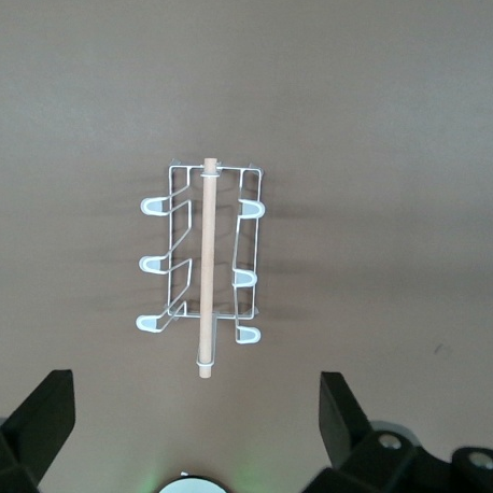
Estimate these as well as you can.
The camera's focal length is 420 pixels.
Is the gripper lined up with the holder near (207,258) to within 3 centimetres?
1. No
2. Yes
Answer: 2.
Give the depth of the holder relative to the camera.
1. 29.5 centimetres
2. 45.7 centimetres
Answer: 2.
